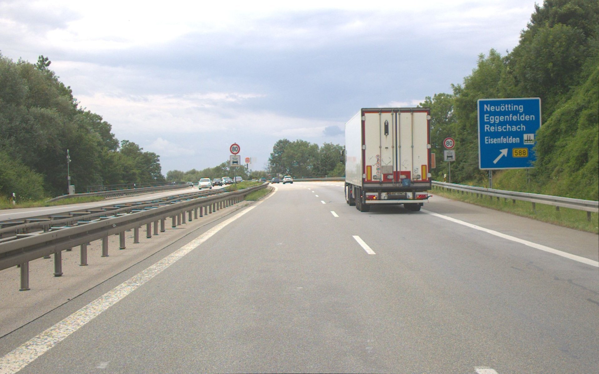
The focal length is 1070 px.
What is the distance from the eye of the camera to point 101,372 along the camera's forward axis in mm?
8151

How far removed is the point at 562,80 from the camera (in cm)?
6045

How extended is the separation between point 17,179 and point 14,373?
243 feet

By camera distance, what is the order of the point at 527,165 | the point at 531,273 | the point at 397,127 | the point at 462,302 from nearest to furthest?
1. the point at 462,302
2. the point at 531,273
3. the point at 397,127
4. the point at 527,165

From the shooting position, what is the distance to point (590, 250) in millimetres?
21356

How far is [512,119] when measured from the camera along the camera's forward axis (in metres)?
58.2

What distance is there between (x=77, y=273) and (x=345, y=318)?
6.76m

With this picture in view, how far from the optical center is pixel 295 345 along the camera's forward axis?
954 cm

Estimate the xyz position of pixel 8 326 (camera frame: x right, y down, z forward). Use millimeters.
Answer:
(-2880, 1421, 10645)

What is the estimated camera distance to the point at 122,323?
10935mm

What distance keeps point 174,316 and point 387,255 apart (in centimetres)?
889

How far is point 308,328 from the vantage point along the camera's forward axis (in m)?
10.5

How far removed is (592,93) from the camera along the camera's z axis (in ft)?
172

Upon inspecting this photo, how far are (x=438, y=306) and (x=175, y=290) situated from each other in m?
3.59

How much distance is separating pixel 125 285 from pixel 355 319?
4333 mm

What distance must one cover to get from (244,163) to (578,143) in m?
25.9

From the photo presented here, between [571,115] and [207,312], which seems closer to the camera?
[207,312]

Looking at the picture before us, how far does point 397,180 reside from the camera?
3887 cm

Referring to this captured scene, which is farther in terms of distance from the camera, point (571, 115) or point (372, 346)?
point (571, 115)

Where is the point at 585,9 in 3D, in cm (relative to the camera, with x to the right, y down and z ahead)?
(1684, -1008, 6249)

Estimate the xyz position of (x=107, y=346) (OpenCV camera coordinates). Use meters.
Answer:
(-1.68, 1.43, 9.46)

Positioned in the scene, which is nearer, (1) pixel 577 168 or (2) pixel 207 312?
(2) pixel 207 312

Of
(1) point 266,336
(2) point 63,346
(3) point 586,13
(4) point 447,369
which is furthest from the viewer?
(3) point 586,13
